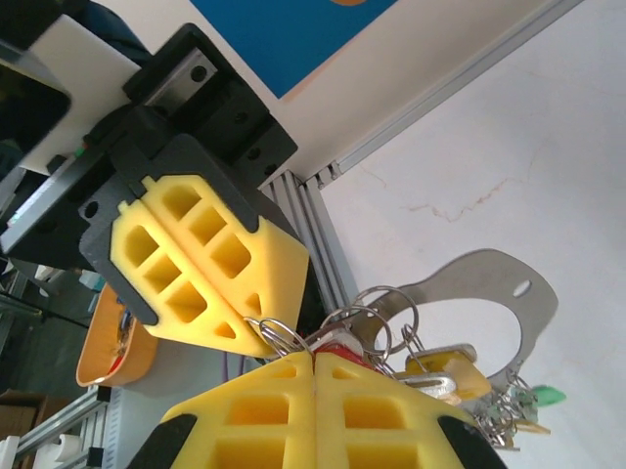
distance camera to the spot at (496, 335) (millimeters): 395
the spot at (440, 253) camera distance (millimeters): 478
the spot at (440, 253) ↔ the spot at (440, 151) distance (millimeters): 166
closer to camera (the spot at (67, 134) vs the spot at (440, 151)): spot at (67, 134)
